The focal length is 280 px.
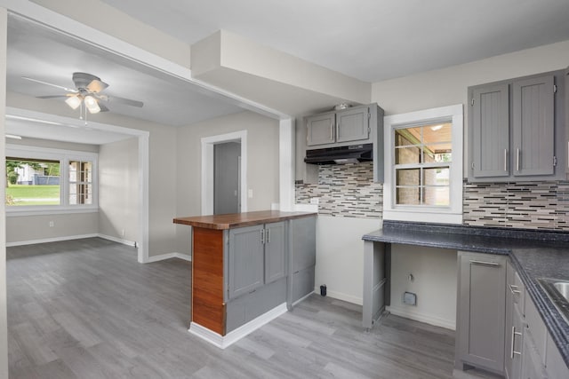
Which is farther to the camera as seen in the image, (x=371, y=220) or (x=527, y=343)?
(x=371, y=220)

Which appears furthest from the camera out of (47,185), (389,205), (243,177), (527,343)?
(47,185)

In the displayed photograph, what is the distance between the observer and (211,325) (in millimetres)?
2408

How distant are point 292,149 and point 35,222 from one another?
6646 millimetres

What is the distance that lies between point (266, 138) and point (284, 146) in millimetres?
552

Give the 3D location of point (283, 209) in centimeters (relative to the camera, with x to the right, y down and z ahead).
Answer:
(-2, 26, 362)

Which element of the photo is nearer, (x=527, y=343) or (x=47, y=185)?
(x=527, y=343)

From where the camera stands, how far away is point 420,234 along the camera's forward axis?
262cm

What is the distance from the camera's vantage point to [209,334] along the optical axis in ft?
7.93

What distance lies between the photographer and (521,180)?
220cm

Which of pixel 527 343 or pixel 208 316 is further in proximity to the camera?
pixel 208 316

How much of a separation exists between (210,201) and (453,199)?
3.71 m

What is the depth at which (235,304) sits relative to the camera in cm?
244

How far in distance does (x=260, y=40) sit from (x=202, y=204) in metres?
3.24

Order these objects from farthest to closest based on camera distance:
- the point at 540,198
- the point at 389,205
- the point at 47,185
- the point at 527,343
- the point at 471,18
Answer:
the point at 47,185 → the point at 389,205 → the point at 540,198 → the point at 471,18 → the point at 527,343

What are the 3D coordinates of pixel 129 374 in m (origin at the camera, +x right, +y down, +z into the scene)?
(-1.11, 1.32, 1.98)

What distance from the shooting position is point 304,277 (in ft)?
10.8

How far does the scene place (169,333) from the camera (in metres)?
2.53

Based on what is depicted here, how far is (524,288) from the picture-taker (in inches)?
55.4

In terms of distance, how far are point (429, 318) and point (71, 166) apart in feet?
27.6

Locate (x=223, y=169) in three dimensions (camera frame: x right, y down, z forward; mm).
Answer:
(-1222, -410, 5543)

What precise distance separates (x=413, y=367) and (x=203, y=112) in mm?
4101

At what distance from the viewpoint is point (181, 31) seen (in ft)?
7.13
